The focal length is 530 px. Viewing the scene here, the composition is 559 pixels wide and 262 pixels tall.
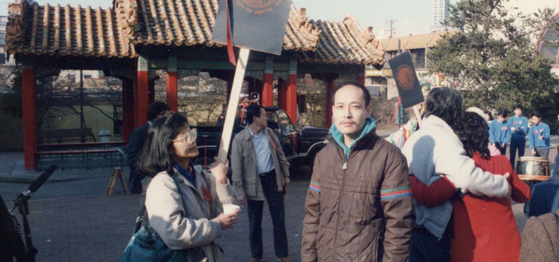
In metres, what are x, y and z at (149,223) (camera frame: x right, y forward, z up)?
(-0.72, 2.96, -0.51)

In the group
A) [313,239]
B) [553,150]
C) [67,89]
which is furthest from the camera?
[67,89]

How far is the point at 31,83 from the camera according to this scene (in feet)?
46.3

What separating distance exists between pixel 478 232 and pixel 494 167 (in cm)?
47

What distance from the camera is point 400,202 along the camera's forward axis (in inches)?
113

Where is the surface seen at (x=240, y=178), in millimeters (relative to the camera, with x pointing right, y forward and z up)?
(-434, 5996, -529)

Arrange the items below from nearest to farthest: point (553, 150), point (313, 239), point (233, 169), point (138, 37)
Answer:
1. point (313, 239)
2. point (233, 169)
3. point (138, 37)
4. point (553, 150)

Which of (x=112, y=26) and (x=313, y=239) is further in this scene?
(x=112, y=26)

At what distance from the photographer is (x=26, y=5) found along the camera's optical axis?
14758 millimetres

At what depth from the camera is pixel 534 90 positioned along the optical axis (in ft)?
86.3

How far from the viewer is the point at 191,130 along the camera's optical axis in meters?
3.17

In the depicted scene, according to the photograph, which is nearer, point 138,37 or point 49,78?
point 138,37

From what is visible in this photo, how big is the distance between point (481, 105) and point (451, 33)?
469 centimetres

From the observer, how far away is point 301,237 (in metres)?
7.42

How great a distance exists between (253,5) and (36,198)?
9.21 metres

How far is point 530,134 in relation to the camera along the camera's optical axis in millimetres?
14141

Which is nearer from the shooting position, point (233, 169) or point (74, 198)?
point (233, 169)

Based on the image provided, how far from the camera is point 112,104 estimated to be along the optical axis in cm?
2550

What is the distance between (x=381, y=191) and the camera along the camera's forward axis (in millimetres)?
2916

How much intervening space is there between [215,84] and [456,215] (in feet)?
88.0

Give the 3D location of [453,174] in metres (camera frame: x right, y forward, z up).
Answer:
(1.11, 3.40, -0.28)

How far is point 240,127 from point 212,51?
17.3 ft

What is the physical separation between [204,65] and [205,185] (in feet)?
39.4
